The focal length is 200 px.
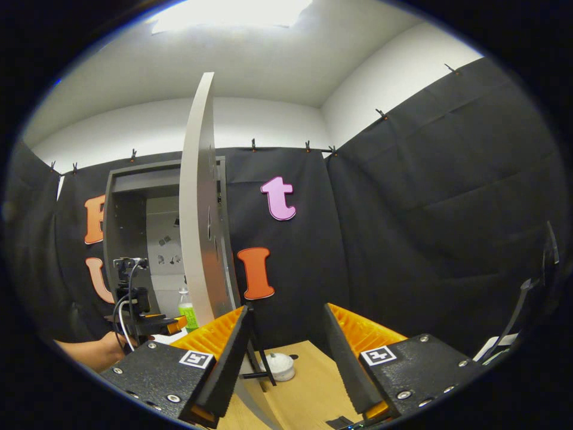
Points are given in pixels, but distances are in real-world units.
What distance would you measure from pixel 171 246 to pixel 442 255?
45.30 inches

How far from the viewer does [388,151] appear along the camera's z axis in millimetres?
852

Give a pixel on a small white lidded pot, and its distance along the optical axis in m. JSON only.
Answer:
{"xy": [278, 365], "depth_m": 0.481}

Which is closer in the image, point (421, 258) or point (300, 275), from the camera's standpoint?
point (421, 258)

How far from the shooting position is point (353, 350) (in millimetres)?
76

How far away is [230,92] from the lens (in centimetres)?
159.9

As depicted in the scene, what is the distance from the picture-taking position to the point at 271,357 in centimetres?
52.3

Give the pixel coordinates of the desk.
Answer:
(307, 389)

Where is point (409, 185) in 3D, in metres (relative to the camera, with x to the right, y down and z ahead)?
(0.574, -0.159, 0.752)

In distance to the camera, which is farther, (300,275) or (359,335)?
(300,275)

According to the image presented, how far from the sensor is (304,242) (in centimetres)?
101.1

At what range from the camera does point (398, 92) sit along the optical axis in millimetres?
966

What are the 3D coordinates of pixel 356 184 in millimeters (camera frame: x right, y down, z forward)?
(408, -200, 1053)

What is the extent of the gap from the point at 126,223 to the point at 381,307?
123.4 centimetres

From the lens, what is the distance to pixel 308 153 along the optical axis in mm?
1203

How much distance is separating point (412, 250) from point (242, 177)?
3.116ft

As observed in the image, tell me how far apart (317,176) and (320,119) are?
4.276 feet

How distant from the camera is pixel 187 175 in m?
0.145

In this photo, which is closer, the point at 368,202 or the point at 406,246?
the point at 406,246
